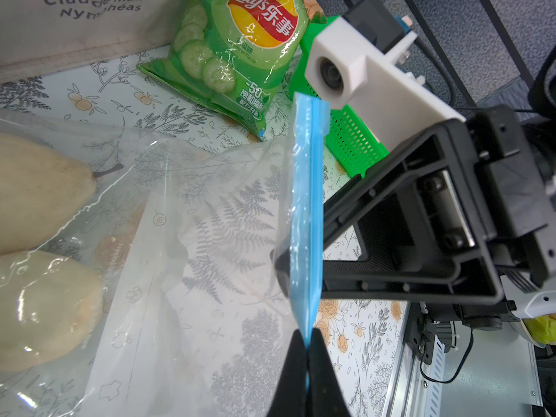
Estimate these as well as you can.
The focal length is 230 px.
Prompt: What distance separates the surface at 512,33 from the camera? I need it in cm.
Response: I'd say 38.8 centimeters.

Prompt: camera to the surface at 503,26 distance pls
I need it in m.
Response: Its depth is about 0.391 meters.

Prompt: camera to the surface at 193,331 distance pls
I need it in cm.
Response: That's 23.8 centimeters.

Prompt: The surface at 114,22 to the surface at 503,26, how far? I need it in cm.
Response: 61.9 centimeters or so.

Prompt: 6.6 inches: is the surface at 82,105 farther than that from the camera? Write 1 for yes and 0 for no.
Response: 1

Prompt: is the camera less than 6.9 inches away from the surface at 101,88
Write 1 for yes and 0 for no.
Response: 0

